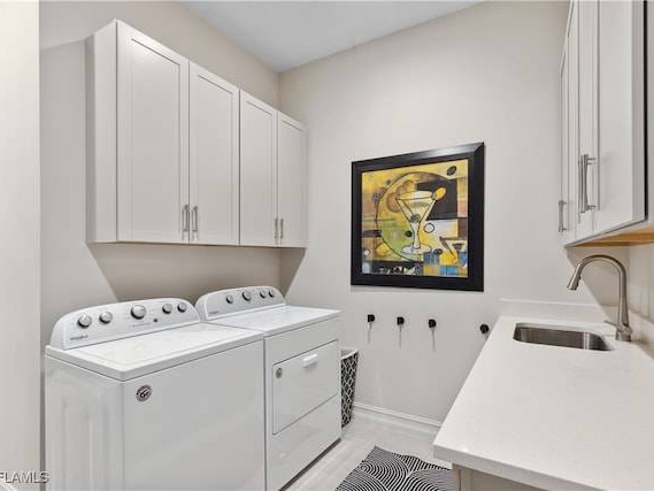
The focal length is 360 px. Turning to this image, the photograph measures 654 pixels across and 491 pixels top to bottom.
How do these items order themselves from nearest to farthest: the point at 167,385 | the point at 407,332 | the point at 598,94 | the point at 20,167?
the point at 598,94
the point at 167,385
the point at 20,167
the point at 407,332

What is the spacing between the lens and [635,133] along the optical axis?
650 millimetres

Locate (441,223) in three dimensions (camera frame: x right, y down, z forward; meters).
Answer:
(0.75, -0.14, 2.32)

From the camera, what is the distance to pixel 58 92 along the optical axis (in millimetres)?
1658

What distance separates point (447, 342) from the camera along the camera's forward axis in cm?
231

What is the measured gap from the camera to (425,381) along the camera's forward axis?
239cm

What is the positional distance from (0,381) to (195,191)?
1.32 metres

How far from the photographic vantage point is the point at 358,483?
1.90 m

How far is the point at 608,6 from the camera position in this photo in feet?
2.81

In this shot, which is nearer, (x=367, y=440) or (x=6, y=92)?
(x=6, y=92)

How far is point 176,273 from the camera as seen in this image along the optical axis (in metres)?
2.24

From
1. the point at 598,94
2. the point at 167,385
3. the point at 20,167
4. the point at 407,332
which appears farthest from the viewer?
the point at 407,332

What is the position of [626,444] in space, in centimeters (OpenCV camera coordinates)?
(58, 39, 69)

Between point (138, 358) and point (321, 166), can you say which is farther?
point (321, 166)

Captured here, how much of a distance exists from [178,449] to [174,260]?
1.14 metres

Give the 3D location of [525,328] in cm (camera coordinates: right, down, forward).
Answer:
(108, 45, 192)

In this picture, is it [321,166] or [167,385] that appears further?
[321,166]

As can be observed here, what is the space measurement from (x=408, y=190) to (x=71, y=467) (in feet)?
7.27

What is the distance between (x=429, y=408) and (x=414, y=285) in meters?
0.82

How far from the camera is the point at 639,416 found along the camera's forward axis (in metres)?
0.80

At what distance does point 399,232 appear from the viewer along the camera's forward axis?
248cm

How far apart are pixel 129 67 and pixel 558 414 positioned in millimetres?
2115

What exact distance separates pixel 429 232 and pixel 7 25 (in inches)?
98.2
